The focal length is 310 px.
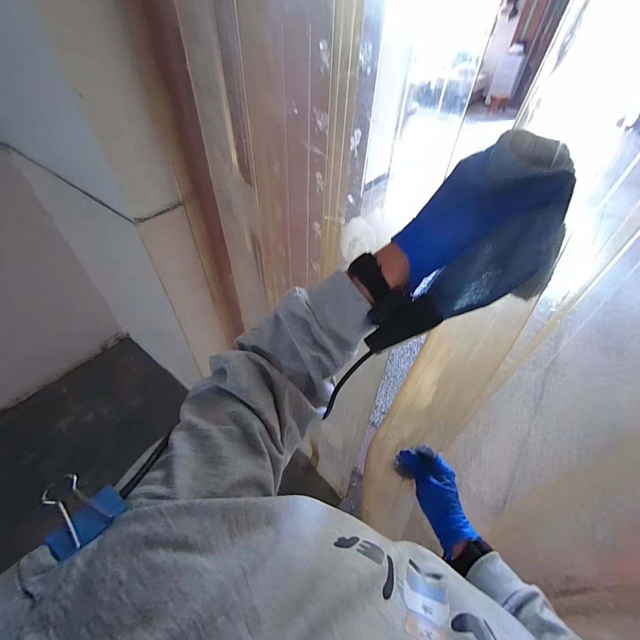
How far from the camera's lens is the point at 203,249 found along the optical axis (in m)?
0.913

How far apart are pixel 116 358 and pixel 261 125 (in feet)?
5.170

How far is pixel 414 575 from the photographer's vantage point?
0.265m

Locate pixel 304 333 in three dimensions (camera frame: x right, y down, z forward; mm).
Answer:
(-14, 13, 290)

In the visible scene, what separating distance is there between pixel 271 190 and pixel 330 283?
364mm

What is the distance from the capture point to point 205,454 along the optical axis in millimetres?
209

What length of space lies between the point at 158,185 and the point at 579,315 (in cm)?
244.1

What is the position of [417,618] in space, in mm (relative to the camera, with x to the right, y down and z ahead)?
(71, 217, 226)

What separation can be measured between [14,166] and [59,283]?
556 mm

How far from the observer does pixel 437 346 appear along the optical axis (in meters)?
0.391

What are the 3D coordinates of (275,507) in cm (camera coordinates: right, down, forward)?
(-3.1, 13.1, 21.7)

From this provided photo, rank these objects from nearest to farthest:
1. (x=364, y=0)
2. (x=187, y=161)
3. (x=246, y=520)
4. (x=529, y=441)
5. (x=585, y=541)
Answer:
(x=246, y=520), (x=364, y=0), (x=187, y=161), (x=585, y=541), (x=529, y=441)

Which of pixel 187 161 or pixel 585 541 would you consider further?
pixel 585 541

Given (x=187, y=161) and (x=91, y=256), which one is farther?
(x=91, y=256)

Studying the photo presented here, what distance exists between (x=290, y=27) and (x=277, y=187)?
21.9cm

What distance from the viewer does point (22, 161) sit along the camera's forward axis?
1.056 meters

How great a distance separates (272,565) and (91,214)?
171.1 cm

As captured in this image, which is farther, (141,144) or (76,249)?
(76,249)

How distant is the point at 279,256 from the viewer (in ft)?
2.226

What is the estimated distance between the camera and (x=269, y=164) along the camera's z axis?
54.8 centimetres

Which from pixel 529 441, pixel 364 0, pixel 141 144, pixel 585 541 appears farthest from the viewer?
pixel 529 441

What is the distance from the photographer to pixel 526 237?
25.2cm

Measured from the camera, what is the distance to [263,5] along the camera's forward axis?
1.292 feet
